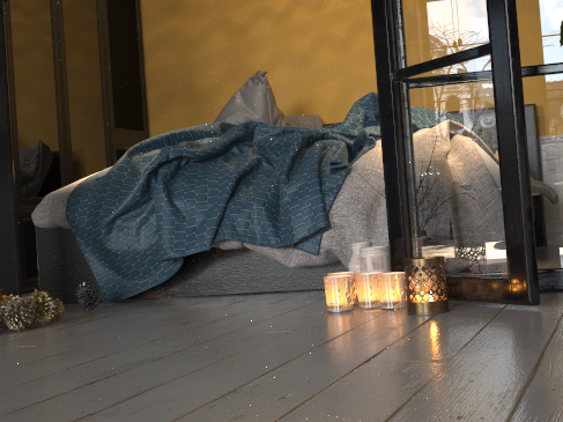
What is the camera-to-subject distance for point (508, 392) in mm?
1446

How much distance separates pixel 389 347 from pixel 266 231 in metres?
1.55

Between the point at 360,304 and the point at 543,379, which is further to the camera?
the point at 360,304

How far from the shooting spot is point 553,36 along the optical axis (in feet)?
9.41

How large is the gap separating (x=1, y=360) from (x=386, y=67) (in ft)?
4.48

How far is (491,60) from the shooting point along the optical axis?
8.32 feet

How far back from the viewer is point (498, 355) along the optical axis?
5.89 ft

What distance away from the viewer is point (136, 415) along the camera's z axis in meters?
1.52

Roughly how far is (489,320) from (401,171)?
755 millimetres

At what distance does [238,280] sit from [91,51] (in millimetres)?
2349

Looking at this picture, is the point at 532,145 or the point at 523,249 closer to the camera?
the point at 523,249

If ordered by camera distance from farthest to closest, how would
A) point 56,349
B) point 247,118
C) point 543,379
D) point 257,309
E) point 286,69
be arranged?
point 286,69
point 247,118
point 257,309
point 56,349
point 543,379

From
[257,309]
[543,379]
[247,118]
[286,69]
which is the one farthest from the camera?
[286,69]

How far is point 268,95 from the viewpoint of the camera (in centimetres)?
506

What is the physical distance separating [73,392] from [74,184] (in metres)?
2.33

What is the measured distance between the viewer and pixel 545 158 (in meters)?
2.88

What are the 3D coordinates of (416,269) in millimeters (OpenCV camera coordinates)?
(391, 170, 2942)

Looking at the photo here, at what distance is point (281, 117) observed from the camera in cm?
512

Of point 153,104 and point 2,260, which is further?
point 153,104

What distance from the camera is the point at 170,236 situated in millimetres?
3632

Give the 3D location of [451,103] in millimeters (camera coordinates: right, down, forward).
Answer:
(459, -290, 2730)

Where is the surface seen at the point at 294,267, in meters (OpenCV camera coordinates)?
(0.05, 0.20, 3.66)

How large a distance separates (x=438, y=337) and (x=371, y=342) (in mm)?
140
